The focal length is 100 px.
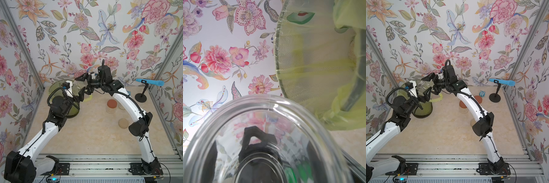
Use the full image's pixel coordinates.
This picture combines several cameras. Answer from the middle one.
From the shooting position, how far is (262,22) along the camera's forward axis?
49.3 centimetres

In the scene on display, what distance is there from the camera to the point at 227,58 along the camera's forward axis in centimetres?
48.1

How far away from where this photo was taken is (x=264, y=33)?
1.672 feet

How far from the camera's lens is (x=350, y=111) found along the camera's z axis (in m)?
0.13

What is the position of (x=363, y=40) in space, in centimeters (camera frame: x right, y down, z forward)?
(7.9, -4.3, 10.1)

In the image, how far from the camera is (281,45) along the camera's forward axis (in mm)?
277

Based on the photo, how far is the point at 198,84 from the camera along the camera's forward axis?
0.46 m

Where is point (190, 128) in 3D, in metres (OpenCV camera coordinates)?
(-0.452, 0.186, 0.504)

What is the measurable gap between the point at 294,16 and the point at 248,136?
0.912ft

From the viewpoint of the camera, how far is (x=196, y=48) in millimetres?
425

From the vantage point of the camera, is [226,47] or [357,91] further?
[226,47]

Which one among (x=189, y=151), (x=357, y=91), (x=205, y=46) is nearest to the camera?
(x=189, y=151)

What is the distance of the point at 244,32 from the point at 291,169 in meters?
0.54

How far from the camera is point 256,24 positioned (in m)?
0.49

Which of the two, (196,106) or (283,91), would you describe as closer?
(283,91)

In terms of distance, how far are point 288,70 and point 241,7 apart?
15.31 inches

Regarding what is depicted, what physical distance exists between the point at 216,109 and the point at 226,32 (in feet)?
1.22
